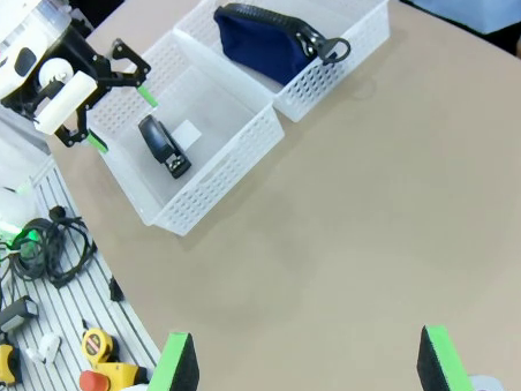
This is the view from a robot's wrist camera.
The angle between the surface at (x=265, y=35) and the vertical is 9°.
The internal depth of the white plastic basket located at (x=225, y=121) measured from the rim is 7.2 cm.
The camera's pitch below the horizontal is 54°.
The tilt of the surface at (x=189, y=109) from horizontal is 1°.
